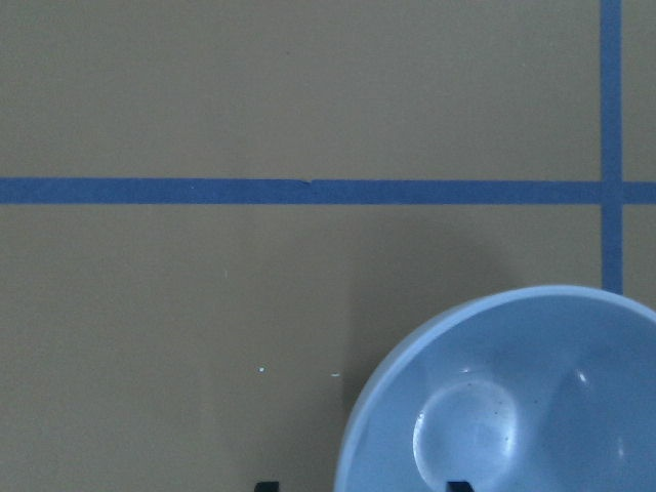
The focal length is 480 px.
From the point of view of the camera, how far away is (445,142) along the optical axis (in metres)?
0.196

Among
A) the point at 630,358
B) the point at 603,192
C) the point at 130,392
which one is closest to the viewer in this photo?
the point at 630,358

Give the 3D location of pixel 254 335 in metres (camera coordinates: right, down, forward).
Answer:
(-0.029, 0.035, 0.188)

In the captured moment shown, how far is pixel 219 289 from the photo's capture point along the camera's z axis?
18.6 centimetres

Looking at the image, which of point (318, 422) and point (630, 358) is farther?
point (318, 422)

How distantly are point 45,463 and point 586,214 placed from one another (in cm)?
24.0

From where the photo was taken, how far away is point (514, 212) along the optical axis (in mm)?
200

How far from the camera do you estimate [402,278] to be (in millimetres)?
195

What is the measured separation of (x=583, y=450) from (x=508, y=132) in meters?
0.129

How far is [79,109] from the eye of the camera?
0.179 m

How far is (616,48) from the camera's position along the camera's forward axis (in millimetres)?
205

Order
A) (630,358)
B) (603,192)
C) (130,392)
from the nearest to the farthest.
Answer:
(630,358) → (130,392) → (603,192)

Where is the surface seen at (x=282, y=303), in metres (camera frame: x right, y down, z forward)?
(-0.018, 0.022, 0.189)

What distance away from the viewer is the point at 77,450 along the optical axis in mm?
181

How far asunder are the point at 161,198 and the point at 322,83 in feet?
0.255

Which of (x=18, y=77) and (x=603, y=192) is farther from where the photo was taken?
(x=603, y=192)

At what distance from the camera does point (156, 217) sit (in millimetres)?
183

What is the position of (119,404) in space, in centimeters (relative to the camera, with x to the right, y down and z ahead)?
(-8.0, 6.0, 18.3)

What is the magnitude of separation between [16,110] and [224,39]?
8.2 centimetres

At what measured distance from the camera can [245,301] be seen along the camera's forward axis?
0.187 meters

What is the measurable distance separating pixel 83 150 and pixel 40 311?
0.063 metres

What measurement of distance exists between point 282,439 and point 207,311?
0.195 feet
